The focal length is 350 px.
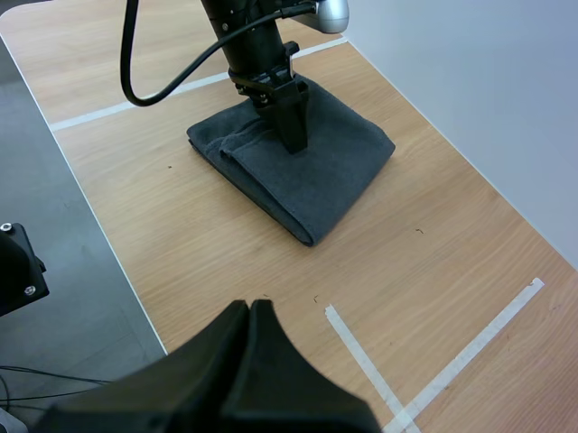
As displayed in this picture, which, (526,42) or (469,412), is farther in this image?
(526,42)

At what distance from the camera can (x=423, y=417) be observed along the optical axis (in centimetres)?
31.4

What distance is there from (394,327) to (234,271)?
0.555ft

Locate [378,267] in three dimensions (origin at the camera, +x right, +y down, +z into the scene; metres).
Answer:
(0.093, 0.052, 0.378)

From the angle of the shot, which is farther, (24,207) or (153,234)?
(24,207)

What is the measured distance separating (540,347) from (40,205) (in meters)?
1.252

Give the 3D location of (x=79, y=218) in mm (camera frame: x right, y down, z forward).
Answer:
(-647, -2, 1054)

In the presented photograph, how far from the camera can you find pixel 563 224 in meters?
0.419

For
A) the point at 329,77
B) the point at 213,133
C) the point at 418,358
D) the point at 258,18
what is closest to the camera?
the point at 258,18

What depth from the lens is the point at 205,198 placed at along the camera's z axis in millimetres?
377

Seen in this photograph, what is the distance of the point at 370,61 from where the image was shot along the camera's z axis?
549mm

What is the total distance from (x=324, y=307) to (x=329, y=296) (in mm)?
13

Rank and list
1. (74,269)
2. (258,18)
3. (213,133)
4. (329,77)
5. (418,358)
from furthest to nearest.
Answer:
(74,269) > (329,77) > (213,133) > (418,358) > (258,18)

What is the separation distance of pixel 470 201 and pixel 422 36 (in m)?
0.228

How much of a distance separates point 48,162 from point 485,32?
124.7 cm

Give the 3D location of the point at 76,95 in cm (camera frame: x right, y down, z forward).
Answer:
(-25.4, -14.6, 40.7)

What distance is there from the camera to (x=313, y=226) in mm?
358

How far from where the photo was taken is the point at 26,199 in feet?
3.455

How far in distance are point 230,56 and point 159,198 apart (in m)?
0.159

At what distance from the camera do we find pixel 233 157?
37.1cm

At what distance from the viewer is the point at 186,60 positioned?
0.470m

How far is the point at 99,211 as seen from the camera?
0.346 metres

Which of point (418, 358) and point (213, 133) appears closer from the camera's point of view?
point (418, 358)
